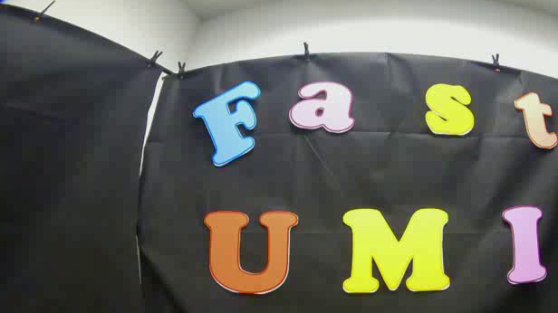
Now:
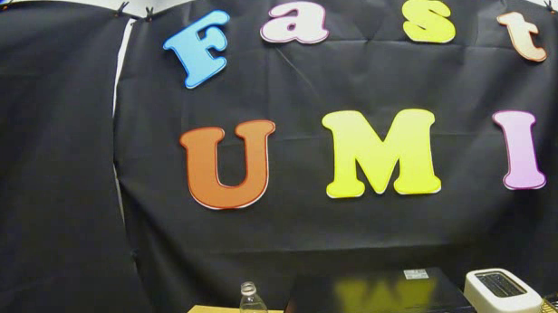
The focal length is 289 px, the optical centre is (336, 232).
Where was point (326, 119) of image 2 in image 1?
[347, 216]
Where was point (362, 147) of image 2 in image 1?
[379, 246]
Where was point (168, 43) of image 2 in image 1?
[199, 111]
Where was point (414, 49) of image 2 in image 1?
[434, 143]
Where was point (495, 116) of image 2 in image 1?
[504, 213]
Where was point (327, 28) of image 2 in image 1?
[353, 116]
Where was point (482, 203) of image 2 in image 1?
[486, 296]
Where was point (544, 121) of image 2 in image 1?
[551, 213]
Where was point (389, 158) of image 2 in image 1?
[403, 257]
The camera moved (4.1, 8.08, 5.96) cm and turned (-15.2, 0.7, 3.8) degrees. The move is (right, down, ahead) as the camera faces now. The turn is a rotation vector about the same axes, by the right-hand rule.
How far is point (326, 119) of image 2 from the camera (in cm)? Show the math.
Same point in image 1: (347, 216)
Lens distortion: too large to triangulate
Estimated depth: about 81.5 cm
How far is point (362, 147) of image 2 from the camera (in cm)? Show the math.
Same point in image 1: (379, 246)
Lens distortion: too large to triangulate
Estimated depth: about 83.7 cm
